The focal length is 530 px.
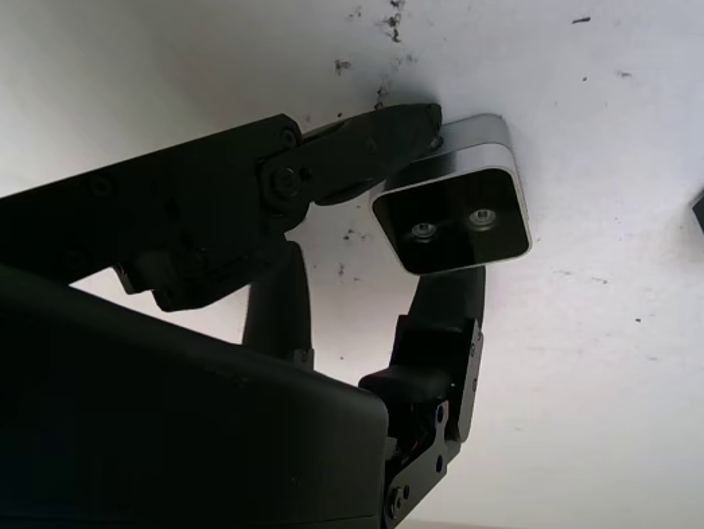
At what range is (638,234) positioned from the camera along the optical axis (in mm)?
192

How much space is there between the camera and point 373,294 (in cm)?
24.3

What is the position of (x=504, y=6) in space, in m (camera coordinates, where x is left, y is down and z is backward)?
(-0.038, -0.065, -0.132)

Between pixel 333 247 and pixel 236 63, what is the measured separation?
0.086 meters

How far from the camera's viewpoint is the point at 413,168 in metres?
0.146

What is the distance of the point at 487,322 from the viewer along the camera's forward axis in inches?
9.80

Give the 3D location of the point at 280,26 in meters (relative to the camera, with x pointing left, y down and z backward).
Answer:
(0.019, -0.064, -0.142)

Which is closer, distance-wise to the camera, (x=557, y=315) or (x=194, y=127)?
(x=194, y=127)

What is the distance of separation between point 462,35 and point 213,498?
0.125m

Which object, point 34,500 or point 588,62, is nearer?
point 34,500

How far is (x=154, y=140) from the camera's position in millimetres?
178

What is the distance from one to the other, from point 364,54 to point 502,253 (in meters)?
0.071

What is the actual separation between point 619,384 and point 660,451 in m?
0.118

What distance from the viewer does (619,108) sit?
152 mm

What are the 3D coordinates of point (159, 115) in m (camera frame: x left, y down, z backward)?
(0.062, -0.048, -0.169)

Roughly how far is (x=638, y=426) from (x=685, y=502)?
0.195 meters

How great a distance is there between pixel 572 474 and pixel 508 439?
9.4 centimetres

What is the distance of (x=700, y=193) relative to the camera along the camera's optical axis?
17.3cm

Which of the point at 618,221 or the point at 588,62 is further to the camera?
the point at 618,221

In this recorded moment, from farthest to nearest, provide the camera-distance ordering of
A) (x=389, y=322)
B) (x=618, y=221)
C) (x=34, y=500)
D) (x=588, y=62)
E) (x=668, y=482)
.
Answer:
(x=668, y=482)
(x=389, y=322)
(x=618, y=221)
(x=588, y=62)
(x=34, y=500)

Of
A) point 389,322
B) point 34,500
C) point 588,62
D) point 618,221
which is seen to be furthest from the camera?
point 389,322

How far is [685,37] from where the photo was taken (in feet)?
0.439

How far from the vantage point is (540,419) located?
0.334m
